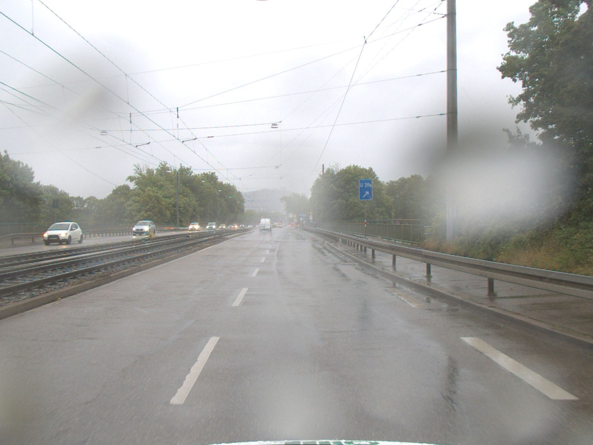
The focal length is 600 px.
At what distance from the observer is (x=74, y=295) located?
39.3ft

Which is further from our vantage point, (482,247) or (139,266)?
(482,247)

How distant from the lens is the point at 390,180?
2745cm

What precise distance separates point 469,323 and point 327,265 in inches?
735

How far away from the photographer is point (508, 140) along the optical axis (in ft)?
83.8

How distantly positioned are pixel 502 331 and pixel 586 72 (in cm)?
984

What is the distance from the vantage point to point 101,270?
55.8 ft

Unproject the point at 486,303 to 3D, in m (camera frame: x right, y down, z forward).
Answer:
(3.46, 1.40, 10.90)

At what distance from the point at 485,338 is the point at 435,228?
20.3m

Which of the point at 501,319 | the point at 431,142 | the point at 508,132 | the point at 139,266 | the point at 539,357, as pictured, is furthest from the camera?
the point at 431,142

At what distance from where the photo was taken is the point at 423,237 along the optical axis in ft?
100

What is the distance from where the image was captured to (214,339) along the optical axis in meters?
7.64

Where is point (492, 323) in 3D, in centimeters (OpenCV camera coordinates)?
(300, 148, 913)

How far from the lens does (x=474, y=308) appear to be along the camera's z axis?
1082 centimetres

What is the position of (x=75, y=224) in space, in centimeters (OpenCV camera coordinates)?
(-1612, 14, 4376)

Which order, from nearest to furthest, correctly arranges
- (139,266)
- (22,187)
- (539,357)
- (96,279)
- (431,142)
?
(539,357) → (96,279) → (139,266) → (431,142) → (22,187)

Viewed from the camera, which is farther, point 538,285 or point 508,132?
point 508,132

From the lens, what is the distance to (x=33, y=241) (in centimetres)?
4562

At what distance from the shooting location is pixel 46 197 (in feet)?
188

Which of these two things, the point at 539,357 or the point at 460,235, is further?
the point at 460,235

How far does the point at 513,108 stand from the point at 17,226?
46.5 meters

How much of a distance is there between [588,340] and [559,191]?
16860mm

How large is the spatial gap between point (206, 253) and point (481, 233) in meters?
12.1
